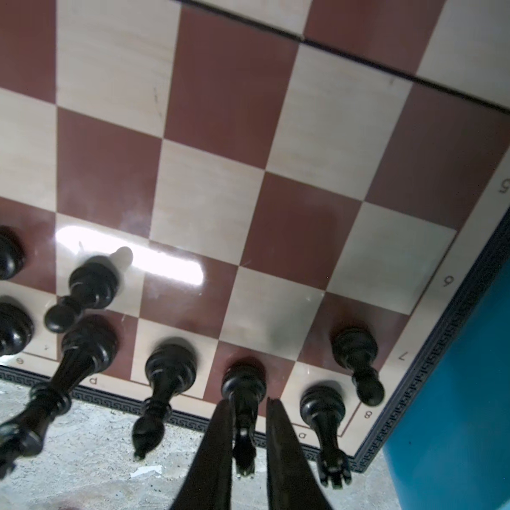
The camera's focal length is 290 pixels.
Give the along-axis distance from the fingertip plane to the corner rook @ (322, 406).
12 millimetres
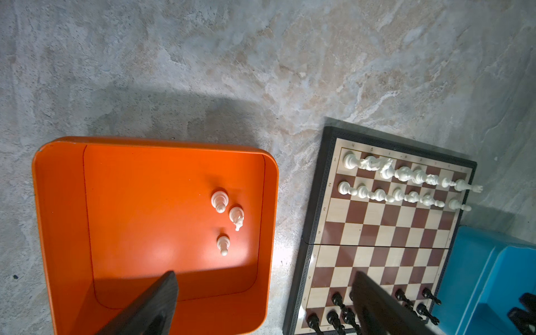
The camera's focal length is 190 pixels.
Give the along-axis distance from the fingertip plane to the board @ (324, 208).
140 millimetres
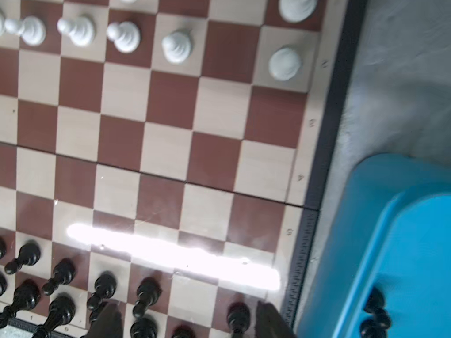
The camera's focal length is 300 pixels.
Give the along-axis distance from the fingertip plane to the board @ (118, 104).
123 millimetres
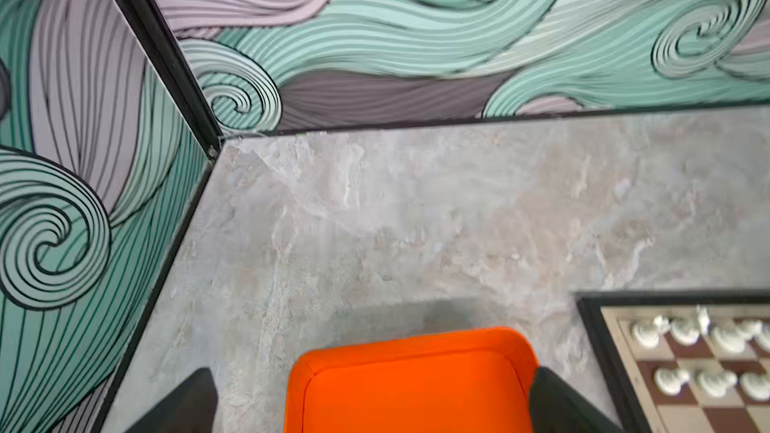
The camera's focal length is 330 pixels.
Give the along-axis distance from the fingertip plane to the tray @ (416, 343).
117 millimetres
